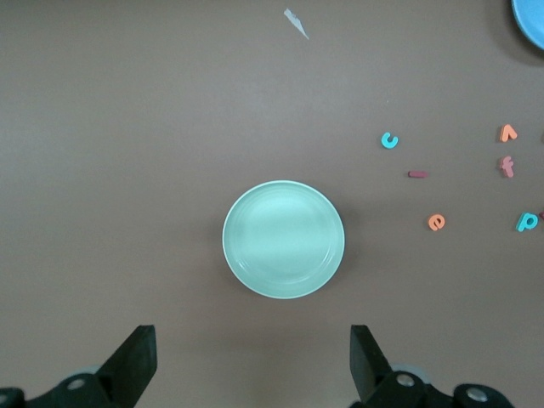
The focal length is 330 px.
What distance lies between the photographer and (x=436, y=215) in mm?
533

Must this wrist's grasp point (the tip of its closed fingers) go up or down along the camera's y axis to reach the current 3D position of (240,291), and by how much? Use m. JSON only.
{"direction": "down", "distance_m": 0.085}

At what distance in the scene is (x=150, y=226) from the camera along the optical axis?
1.845ft

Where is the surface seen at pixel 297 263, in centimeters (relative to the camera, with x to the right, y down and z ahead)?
(3.9, 9.3, 55.5)

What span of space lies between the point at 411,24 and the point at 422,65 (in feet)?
0.206

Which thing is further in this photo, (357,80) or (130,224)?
(130,224)

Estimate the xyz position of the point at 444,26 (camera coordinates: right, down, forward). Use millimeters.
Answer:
(253, -270, 487)

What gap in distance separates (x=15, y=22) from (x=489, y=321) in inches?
36.11

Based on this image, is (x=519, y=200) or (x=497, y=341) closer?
(x=519, y=200)

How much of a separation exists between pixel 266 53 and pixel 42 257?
20.63 inches

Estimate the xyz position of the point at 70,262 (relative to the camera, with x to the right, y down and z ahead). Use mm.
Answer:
(-364, 97, 581)

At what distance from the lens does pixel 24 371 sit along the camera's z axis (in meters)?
0.623

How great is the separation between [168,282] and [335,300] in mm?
293

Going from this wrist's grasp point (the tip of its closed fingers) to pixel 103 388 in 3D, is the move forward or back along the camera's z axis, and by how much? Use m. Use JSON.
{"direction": "back", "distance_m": 0.062}

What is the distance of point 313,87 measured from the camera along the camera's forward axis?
0.511 metres

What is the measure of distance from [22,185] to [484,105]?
0.768 m

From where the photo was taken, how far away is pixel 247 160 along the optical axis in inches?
21.08

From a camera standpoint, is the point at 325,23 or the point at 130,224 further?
the point at 130,224

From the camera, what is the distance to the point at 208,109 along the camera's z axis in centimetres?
52.4

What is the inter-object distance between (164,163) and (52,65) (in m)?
0.235

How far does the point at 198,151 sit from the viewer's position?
53.7 centimetres

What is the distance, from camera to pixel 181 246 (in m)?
0.566

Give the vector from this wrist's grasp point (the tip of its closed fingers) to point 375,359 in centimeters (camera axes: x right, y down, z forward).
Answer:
(4.6, -0.8, -4.7)

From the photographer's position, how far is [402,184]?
530mm

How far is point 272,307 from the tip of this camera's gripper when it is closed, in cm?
42.8
